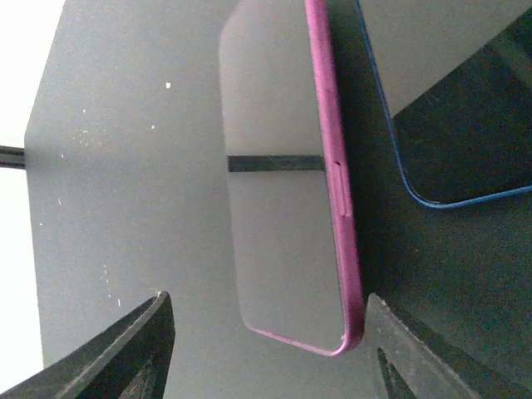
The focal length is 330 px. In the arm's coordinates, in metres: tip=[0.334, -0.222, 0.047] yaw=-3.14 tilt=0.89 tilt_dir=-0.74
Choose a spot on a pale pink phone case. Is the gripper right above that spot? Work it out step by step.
Pale pink phone case: pixel (335, 161)
Going straight down, the gripper lands at: (311, 304)
Error right in the image ≈ 0.013 m
Error up in the image ≈ 0.047 m
Image right, in the arm's axes = (cos(yaw), sin(yaw)) = (cos(-3.14), sin(-3.14)) = (-1.000, -0.002)
Image up, in the arm's axes = (-sin(yaw), cos(yaw)) = (0.002, -1.000)
Move = error right × image right + error up × image up = 0.013 × (-1.000, -0.002) + 0.047 × (0.002, -1.000) = (-0.013, -0.047) m
Goal = tip + move = (0.334, -0.222) + (-0.013, -0.047) = (0.321, -0.269) m
Length of the move = √((-0.013)² + (-0.047)²) = 0.049 m
Lined up (within 0.02 m)? 0.049 ≥ 0.02, so no
